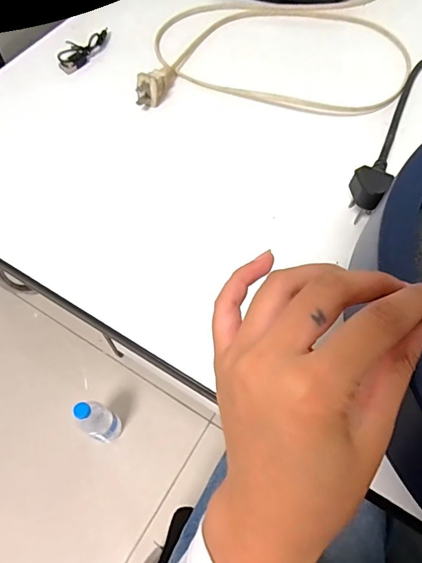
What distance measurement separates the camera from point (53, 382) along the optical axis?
1128 millimetres

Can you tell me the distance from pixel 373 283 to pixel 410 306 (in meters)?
0.021

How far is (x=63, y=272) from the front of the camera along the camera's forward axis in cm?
31.1

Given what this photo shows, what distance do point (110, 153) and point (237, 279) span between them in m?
0.227

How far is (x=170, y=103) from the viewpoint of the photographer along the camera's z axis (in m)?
0.390

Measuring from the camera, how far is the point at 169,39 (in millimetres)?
429

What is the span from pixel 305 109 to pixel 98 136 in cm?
18.9

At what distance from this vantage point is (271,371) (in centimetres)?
15.1

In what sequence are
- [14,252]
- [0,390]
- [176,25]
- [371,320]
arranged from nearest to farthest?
[371,320], [14,252], [176,25], [0,390]

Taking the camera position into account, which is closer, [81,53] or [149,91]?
[149,91]

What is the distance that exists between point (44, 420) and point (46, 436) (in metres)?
0.045

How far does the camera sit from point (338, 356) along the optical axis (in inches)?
5.67

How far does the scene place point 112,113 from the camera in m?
0.382

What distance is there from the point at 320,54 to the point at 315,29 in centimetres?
4.5

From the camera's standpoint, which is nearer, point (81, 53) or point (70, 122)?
point (70, 122)

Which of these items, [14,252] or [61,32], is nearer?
[14,252]

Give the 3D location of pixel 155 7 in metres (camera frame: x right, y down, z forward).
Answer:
(-0.061, -0.303, 0.458)

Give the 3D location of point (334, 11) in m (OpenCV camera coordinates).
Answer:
(0.139, -0.304, 0.466)

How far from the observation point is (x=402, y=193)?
0.230m

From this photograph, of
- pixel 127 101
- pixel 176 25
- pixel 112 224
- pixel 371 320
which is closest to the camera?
pixel 371 320

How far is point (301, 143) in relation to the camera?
36.6cm

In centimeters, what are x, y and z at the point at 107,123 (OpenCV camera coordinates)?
(-9.4, -14.5, 37.8)
